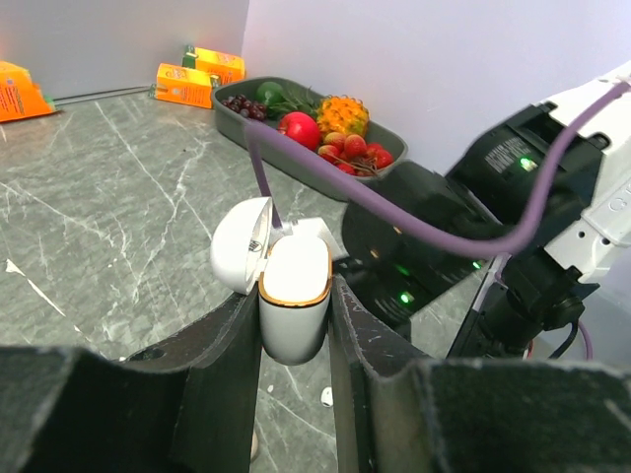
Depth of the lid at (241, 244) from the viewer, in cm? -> about 11.4 centimetres
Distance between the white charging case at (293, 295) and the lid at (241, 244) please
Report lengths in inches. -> about 0.8 inches
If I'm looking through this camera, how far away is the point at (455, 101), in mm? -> about 705 millimetres
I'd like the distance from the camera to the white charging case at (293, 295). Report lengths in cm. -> about 11.4 centimetres
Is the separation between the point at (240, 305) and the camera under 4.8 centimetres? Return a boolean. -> false
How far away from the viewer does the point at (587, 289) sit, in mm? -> about 412 millimetres
